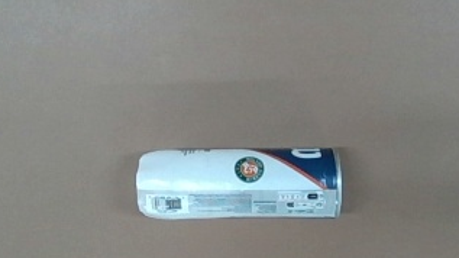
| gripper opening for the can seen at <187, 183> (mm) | 70 |
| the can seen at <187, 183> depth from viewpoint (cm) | 57.2 |
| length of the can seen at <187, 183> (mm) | 210 |
